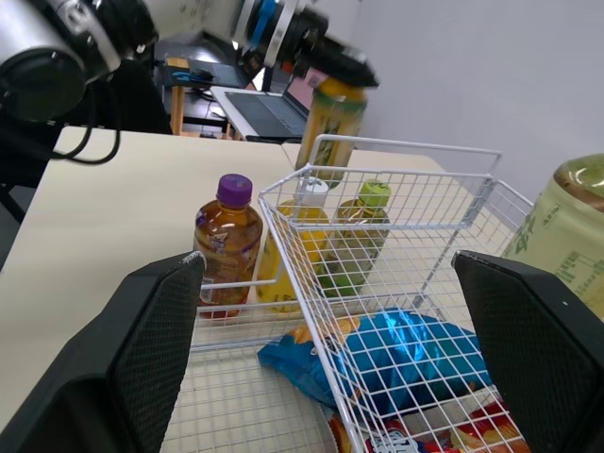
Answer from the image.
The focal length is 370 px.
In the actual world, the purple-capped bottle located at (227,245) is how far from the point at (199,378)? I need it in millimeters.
That's roughly 120 mm.
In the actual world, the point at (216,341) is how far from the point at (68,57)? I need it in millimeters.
That's roughly 262 mm.
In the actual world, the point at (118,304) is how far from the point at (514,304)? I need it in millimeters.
That's roughly 78 mm.
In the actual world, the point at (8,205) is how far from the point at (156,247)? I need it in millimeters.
That's roughly 848 mm.
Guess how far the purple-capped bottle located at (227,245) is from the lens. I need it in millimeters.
318 mm, roughly.
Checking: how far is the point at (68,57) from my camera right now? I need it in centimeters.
Roughly 25.5 cm.
